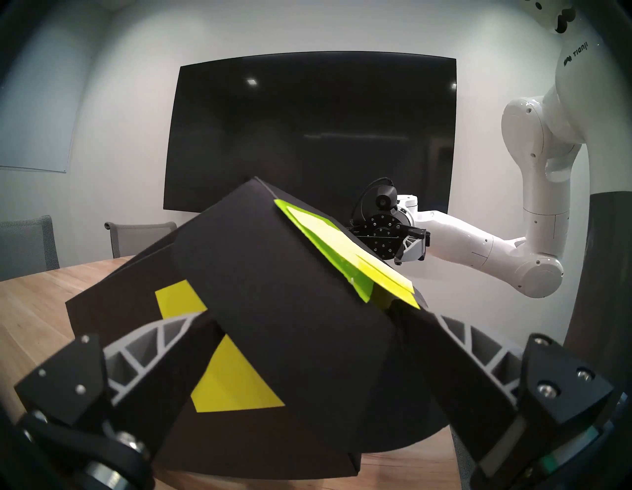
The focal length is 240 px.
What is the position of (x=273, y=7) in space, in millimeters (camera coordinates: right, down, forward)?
(-274, -1574, 1332)

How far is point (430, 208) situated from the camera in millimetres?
1159

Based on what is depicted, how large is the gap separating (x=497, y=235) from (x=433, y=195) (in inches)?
17.12

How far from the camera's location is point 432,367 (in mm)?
79

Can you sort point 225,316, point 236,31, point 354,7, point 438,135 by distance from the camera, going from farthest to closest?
point 236,31, point 354,7, point 438,135, point 225,316

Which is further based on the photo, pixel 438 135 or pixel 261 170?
pixel 261 170

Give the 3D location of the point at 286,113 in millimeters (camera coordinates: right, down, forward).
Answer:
(-154, -697, 1255)

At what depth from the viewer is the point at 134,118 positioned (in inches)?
62.26

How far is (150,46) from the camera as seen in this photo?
5.004ft

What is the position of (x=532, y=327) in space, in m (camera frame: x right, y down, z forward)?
(1.289, 0.502, 1.193)

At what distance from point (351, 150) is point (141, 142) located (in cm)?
152.7

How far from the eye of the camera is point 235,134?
1.32m

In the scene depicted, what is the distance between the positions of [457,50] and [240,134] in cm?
134.6

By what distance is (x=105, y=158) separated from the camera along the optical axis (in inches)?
65.47

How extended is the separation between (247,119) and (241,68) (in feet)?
1.06

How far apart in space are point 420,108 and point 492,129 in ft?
1.42

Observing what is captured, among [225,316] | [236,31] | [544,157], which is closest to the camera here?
[225,316]

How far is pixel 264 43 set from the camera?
1358mm

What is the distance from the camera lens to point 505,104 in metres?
1.12

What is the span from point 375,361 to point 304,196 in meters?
1.22

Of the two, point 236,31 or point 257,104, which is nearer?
point 257,104

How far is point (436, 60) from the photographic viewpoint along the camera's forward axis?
1.09 metres
